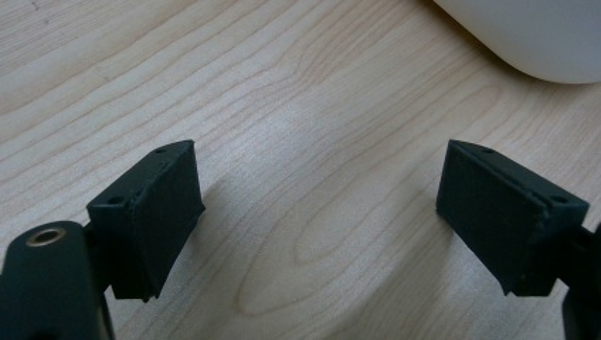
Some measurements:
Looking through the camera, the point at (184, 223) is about 3.3 in away.
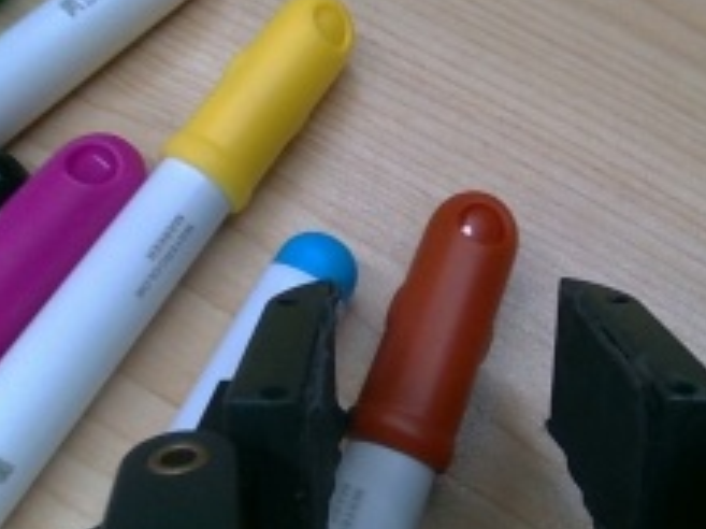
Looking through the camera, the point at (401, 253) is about 5.1 in away.
